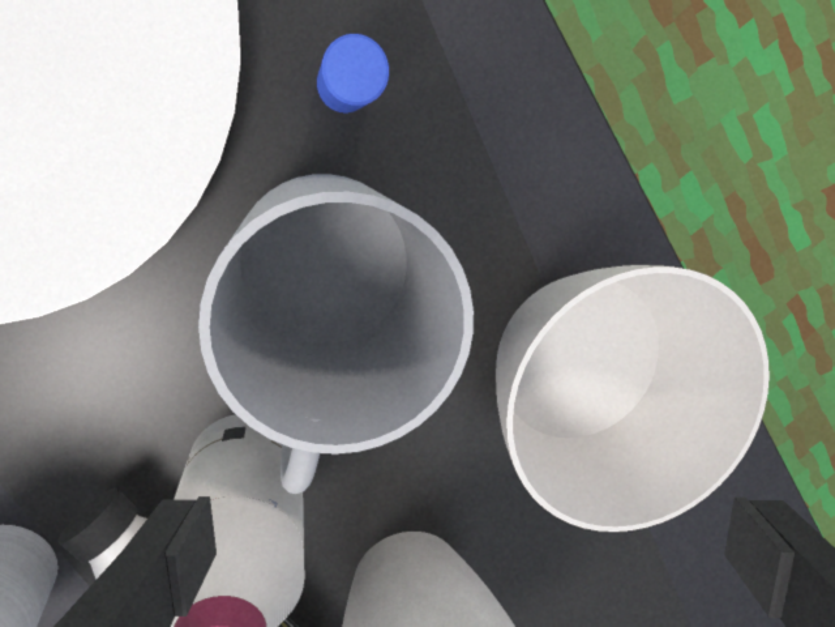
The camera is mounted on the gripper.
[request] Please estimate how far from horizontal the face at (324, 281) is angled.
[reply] approx. 0°
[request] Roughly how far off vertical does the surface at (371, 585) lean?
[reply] approx. 11°
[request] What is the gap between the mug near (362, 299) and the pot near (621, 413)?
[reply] approx. 4 cm
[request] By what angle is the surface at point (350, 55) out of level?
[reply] approx. 0°
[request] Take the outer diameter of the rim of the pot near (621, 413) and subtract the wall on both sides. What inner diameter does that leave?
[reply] approx. 12 cm
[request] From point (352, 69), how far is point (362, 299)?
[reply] approx. 11 cm
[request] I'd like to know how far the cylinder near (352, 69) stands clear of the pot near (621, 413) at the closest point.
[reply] approx. 11 cm
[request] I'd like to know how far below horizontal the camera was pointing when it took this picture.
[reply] approx. 71°
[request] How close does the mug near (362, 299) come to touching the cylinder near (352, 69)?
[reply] approx. 3 cm
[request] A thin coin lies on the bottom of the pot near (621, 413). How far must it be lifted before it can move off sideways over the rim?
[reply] approx. 6 cm
